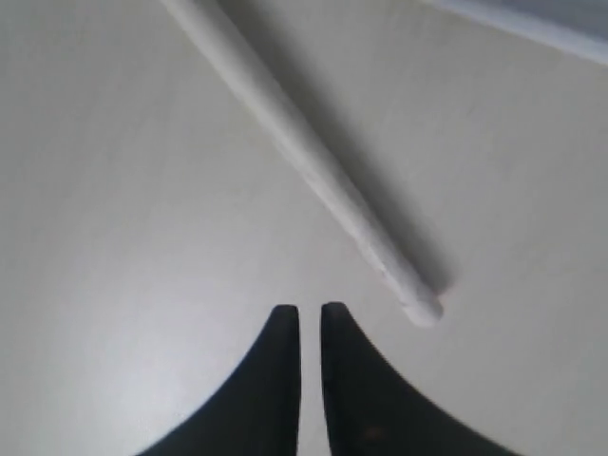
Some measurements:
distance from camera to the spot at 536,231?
about 18.9 cm

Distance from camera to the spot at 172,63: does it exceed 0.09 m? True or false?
true

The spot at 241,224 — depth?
about 19.6 cm

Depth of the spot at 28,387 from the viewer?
about 24.4 cm

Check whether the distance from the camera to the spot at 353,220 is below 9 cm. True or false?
false

